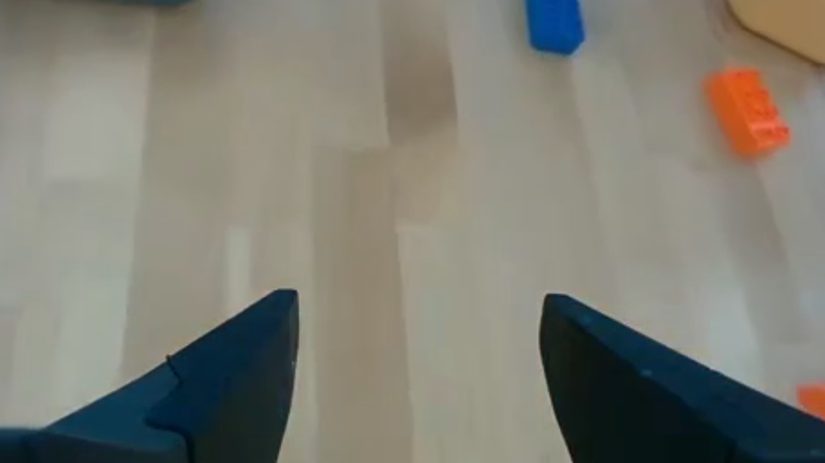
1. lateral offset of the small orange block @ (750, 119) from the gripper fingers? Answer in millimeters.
262 right
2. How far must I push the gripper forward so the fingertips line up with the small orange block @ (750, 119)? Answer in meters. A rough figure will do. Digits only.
0.32
